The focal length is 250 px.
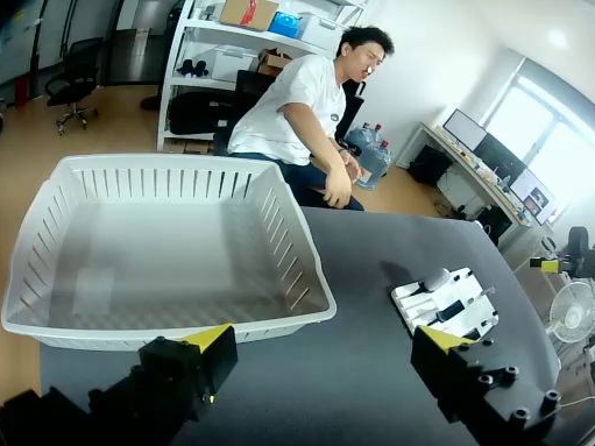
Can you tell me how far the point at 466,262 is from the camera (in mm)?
519

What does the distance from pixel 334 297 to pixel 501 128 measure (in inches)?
136.91

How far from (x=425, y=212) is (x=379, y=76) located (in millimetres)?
1538

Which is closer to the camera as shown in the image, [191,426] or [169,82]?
[191,426]

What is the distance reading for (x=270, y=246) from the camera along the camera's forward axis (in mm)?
335

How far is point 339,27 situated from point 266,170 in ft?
5.33

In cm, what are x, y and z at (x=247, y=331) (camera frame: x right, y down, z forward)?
(-4.2, 8.7, 18.3)

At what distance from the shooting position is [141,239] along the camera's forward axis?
274 mm

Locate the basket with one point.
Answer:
(45, 234)

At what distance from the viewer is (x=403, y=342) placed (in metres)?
0.29

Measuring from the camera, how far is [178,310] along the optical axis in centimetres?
23.3

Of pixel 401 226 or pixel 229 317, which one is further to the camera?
pixel 401 226

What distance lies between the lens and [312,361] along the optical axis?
0.788 ft

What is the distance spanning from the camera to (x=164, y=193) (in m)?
0.32

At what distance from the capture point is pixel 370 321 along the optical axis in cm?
30.5

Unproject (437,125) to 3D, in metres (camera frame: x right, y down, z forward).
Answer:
(1.791, -1.328, 2.663)

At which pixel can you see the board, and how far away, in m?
[469, 304], 0.393 m

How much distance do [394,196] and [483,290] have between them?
2.01 metres
